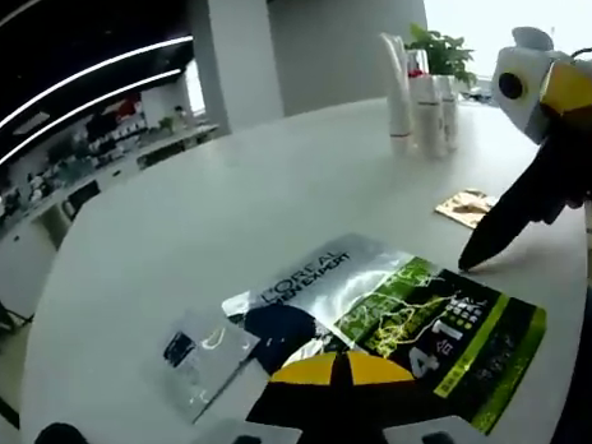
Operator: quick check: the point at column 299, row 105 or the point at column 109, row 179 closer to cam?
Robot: The point at column 109, row 179.
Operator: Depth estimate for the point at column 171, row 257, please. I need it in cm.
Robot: ~24.9 cm.
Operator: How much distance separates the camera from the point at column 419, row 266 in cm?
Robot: ~15.9 cm.
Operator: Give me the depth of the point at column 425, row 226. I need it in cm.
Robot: ~20.1 cm.
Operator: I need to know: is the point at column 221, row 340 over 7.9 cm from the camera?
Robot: Yep.
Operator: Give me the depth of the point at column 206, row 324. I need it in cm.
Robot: ~15.9 cm.
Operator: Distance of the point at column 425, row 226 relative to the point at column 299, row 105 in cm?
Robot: ~355.6 cm.
